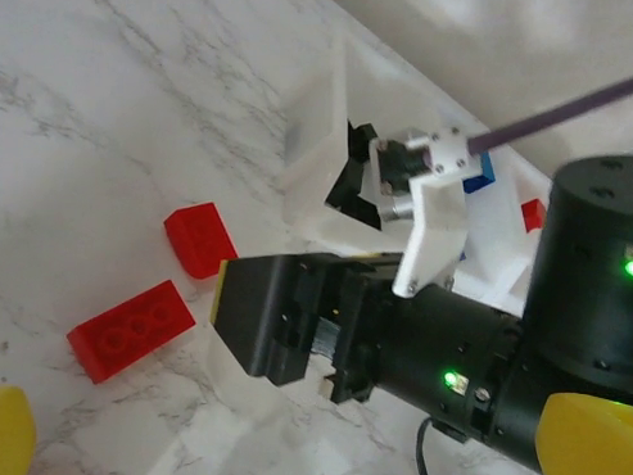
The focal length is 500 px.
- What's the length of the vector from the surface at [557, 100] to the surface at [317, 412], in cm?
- They're about 62.5 cm apart.
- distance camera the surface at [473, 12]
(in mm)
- Estimated at 642 mm.
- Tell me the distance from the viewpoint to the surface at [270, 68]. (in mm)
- The surface at [270, 68] sits about 477 mm away.
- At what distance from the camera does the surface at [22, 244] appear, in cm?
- It's 26.6 cm away.
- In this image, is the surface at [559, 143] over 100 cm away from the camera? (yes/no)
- no
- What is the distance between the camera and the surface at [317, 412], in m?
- Around 0.358 m.
